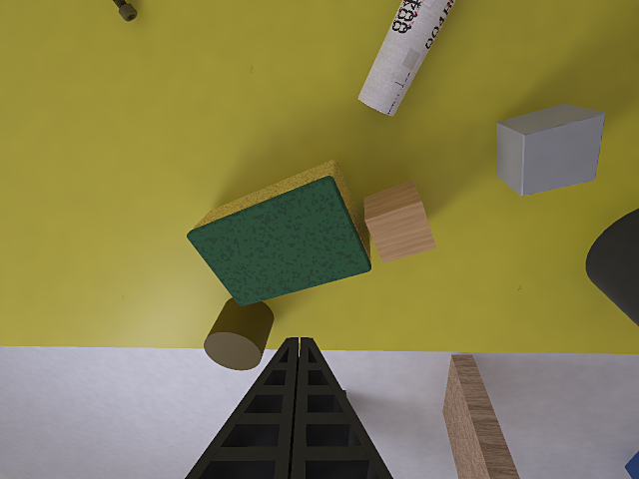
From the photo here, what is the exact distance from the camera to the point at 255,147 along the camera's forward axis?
181 millimetres

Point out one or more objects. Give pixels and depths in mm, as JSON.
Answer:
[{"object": "block", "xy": [398, 223], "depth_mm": 161}, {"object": "cube", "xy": [549, 148], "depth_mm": 133}, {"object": "cylinder", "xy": [240, 335], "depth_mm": 217}, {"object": "battery", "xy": [403, 52], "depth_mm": 129}, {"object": "sponge", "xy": [286, 237], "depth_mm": 171}]

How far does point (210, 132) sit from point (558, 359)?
1.791 meters

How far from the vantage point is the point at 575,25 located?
0.437 ft

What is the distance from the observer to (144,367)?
1818 millimetres

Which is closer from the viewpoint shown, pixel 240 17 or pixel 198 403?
pixel 240 17

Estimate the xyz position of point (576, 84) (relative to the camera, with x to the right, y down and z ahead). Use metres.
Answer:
(0.129, -0.078, 0.145)

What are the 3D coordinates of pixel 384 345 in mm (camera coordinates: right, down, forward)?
(60, 97, 264)

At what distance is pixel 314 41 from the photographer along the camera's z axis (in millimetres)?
148

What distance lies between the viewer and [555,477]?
76.11 inches

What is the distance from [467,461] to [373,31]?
5.418 feet

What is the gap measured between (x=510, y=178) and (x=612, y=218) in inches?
3.32

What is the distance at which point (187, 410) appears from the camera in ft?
6.724

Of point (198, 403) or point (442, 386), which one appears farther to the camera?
point (198, 403)

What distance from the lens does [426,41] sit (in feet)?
0.419

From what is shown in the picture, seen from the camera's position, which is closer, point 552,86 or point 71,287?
point 552,86

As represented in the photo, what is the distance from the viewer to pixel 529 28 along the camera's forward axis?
0.136 m

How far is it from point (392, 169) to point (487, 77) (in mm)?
65
